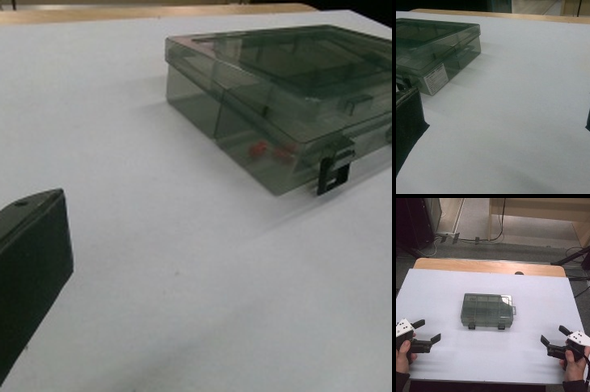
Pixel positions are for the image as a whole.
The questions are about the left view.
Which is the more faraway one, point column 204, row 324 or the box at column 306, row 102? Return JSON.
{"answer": "box at column 306, row 102"}
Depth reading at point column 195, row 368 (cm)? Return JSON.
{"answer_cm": 13.5}
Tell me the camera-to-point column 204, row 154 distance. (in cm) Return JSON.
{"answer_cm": 23.5}
